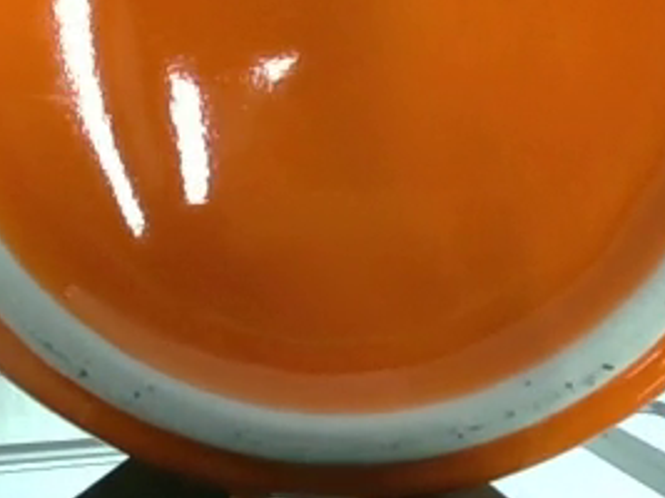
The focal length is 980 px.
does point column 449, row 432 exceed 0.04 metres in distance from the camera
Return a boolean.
true
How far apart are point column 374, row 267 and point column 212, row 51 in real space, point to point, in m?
roughly 0.022 metres
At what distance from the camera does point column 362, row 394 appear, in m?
It's roughly 0.080 metres from the lens.
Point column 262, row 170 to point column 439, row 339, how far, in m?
About 0.021 metres, straight-line.
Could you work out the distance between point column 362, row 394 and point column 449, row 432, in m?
Looks like 0.008 metres.
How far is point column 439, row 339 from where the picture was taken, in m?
Looks like 0.084 metres.
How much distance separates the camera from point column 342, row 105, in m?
The depth is 0.081 metres.
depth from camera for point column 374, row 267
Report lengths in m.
0.083 metres, roughly.
